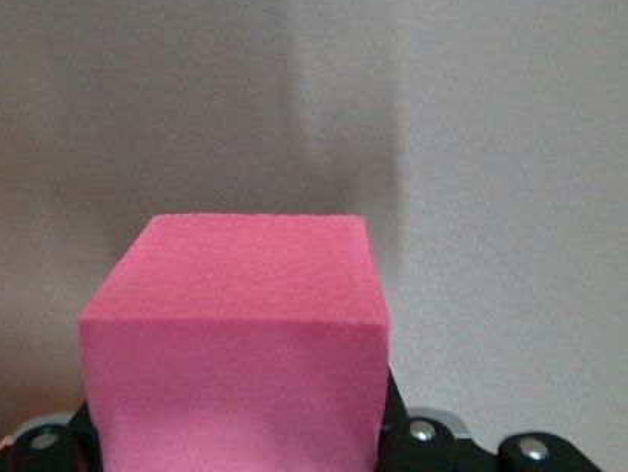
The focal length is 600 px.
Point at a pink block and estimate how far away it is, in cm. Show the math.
Location: (234, 335)
Edges: (83, 367), (386, 367)
Size in pixels = 386 - 83 = 303 px
Real size: about 5.6 cm
Distance = focal length * real size / size in pixels = 600 * 5.6 / 303 = 11.1 cm
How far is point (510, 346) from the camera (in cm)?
19.2
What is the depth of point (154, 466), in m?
0.115
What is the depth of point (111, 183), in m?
0.186
